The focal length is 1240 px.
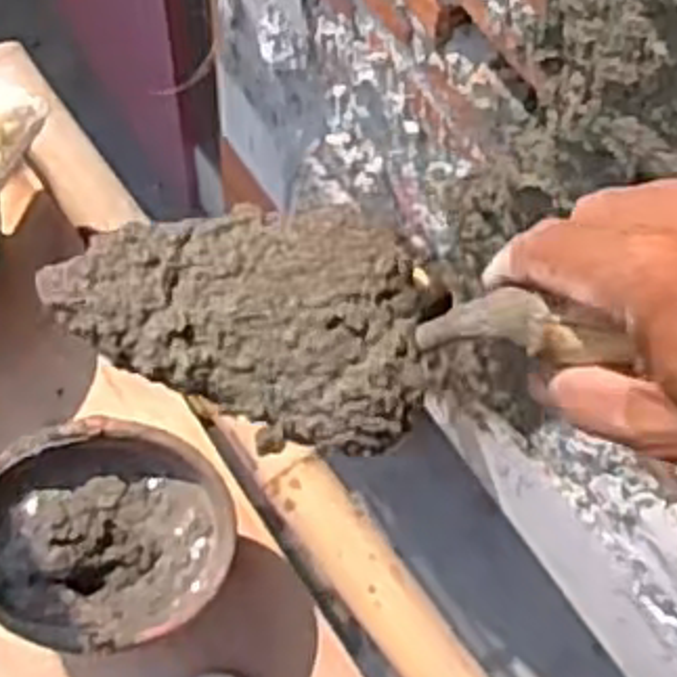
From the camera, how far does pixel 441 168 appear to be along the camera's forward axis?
1.239 metres

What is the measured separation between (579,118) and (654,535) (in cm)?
59.3

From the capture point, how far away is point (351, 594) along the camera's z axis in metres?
1.362

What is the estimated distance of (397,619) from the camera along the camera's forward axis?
4.499 feet

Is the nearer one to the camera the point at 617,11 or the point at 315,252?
the point at 315,252

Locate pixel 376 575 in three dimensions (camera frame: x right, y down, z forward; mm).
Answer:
(40, 258, 1380)

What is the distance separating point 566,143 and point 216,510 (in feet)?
1.710

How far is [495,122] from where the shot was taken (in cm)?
106.3

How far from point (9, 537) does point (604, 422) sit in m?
0.922

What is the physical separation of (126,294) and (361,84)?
91.6 centimetres

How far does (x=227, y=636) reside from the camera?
4.315ft

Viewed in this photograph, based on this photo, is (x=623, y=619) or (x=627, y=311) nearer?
(x=627, y=311)

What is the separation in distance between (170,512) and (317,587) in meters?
0.210

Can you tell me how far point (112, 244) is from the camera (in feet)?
1.367

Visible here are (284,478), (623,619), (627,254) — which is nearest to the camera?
(627,254)

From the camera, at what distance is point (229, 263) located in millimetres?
418

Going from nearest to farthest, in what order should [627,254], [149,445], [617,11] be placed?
1. [627,254]
2. [617,11]
3. [149,445]

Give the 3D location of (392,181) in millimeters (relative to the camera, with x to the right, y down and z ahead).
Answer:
(60, -174, 1370)

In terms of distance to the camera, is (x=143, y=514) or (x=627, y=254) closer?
(x=627, y=254)

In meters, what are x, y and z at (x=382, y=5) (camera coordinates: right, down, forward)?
(0.040, -0.305, 1.125)

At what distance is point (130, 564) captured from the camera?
1.228 m

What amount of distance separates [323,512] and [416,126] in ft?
1.418

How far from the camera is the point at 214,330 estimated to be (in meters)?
0.410
